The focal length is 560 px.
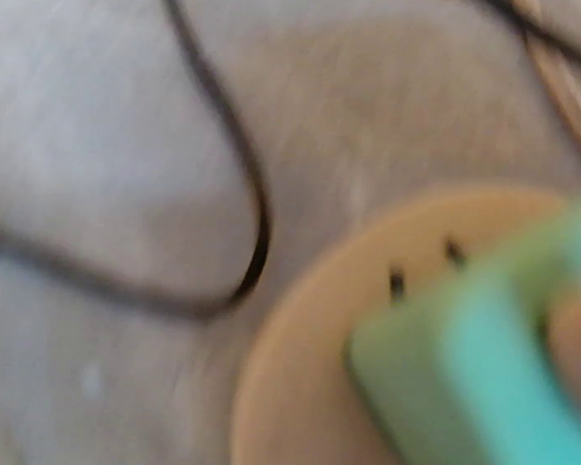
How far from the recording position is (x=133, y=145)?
0.122 m

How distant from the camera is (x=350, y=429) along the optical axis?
0.080 metres

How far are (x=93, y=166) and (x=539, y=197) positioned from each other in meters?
0.094

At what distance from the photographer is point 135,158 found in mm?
121

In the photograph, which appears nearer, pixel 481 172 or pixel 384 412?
pixel 384 412

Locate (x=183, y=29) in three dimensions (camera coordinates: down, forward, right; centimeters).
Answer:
(-5.1, 12.9, -2.7)

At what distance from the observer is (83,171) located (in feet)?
0.393

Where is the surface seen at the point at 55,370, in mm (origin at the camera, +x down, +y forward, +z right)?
(28, 111, -52)

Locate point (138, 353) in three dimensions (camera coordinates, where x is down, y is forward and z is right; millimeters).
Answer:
(25, 113, -32)

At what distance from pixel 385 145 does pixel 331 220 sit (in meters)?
0.022

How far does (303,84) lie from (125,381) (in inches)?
3.06

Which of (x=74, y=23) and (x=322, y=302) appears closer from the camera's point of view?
(x=322, y=302)

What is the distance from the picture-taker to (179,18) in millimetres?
130

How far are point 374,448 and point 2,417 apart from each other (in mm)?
84

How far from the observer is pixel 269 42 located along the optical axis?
0.130 metres

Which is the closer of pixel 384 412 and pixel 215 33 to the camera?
pixel 384 412

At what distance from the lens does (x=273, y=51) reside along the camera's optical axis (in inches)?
5.10

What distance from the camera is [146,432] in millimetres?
110

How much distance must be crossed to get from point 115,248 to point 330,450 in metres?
0.065

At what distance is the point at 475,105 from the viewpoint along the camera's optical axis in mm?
132
